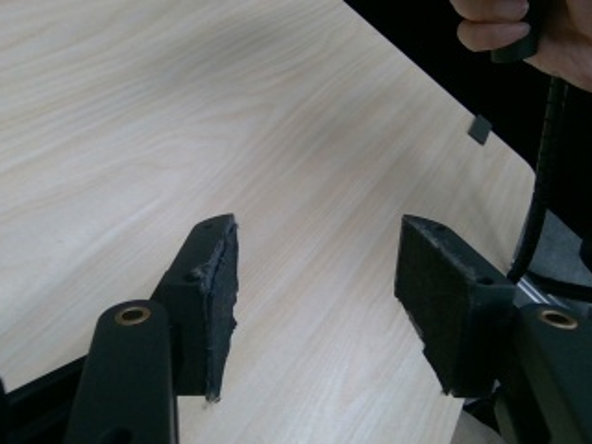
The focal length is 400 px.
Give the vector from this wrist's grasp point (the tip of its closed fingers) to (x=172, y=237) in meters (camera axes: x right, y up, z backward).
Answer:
(-0.077, -0.002, -0.117)

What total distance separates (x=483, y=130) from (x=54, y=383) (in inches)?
18.01

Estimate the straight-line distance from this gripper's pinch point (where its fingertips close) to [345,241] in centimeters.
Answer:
17.1

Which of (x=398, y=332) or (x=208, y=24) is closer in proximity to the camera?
(x=398, y=332)

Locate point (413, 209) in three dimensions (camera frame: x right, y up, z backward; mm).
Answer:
(95, 10, -328)

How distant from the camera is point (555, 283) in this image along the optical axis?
4.324 ft

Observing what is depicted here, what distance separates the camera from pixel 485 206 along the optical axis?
0.371 metres

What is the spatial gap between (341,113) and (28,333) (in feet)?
0.908

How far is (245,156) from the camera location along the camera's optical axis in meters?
0.283

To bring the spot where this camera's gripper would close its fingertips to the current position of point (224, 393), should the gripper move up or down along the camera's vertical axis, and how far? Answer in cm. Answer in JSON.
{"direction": "down", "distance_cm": 7.9}

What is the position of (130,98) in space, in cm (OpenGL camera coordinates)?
(-11.1, 8.3, -26.5)

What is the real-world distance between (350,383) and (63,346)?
152 mm

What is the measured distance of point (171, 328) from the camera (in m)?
0.072

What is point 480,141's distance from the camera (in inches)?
16.49

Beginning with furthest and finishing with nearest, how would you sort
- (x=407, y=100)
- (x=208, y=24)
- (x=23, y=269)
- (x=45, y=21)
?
(x=407, y=100) > (x=208, y=24) > (x=45, y=21) > (x=23, y=269)

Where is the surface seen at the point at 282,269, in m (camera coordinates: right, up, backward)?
(-0.009, -0.029, -0.251)

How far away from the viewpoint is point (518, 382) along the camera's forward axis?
0.067 m

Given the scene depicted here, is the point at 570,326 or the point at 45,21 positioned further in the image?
the point at 45,21

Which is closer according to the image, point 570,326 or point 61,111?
point 570,326

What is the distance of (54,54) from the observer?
25.8 centimetres

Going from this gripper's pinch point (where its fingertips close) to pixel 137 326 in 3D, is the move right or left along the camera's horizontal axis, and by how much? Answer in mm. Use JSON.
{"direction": "left", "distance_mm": 32}

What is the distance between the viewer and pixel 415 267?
0.094m

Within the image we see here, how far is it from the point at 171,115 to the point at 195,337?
0.760ft

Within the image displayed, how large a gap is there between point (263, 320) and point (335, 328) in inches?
1.84

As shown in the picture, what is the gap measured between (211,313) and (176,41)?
29.4 cm

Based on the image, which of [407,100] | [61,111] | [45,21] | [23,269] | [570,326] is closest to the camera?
[570,326]

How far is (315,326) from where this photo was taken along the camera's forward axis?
24.1cm
